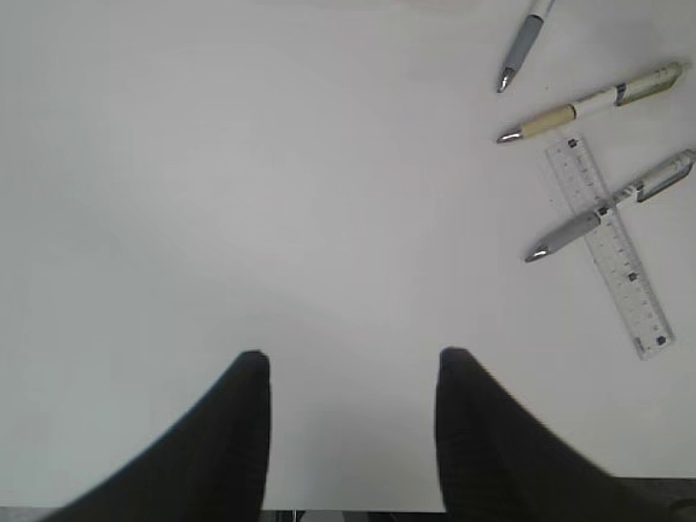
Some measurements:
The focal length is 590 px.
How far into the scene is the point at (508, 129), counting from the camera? 398 mm
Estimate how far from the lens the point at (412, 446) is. 391 mm
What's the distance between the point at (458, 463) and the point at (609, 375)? 345 mm
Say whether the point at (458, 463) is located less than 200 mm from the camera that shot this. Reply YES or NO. YES
